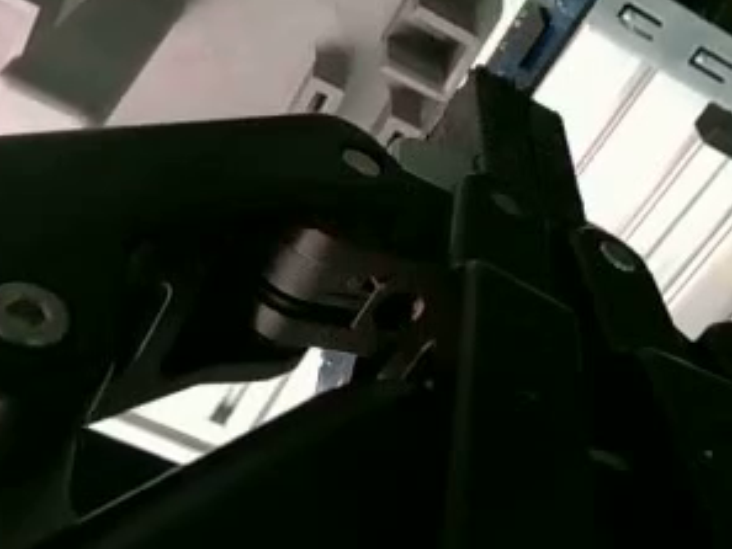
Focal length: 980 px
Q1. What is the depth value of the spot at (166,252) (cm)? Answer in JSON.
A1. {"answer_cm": 9.4}

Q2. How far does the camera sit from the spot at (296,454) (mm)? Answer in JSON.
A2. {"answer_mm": 78}

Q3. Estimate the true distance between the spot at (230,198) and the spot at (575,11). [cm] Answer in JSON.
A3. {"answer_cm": 8.5}

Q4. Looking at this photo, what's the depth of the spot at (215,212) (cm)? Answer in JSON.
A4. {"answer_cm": 9.6}

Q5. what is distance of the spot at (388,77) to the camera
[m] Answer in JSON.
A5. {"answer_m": 0.414}

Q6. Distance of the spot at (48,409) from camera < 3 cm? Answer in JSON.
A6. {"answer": false}

